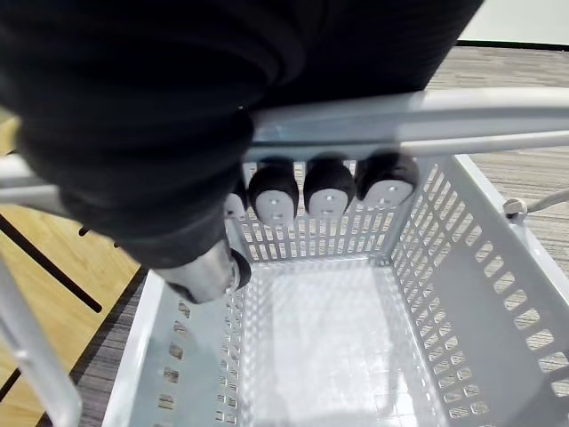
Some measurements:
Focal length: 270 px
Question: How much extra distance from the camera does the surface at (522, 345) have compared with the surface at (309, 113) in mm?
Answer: 107

